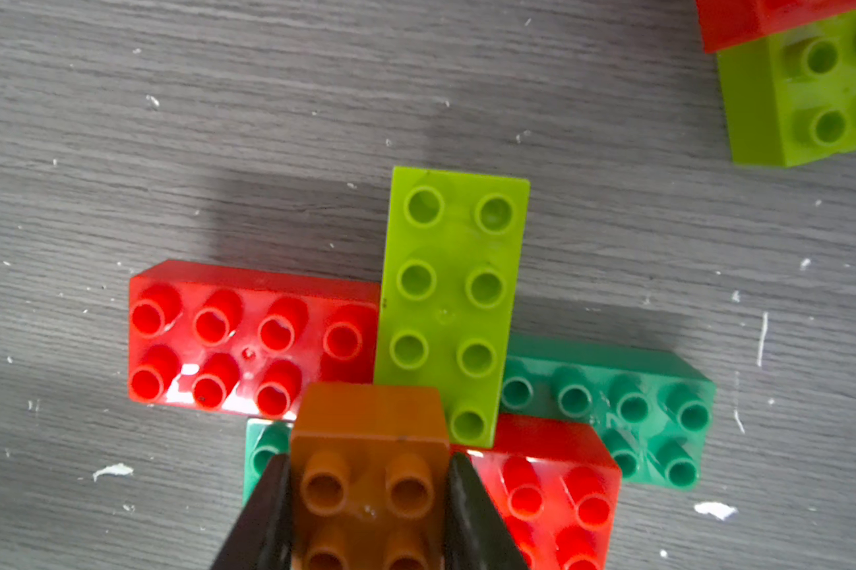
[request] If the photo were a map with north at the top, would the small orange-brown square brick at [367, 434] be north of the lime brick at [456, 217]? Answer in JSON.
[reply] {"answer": "no"}
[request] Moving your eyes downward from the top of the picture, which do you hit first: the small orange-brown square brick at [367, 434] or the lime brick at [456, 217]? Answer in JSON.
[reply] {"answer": "the lime brick"}
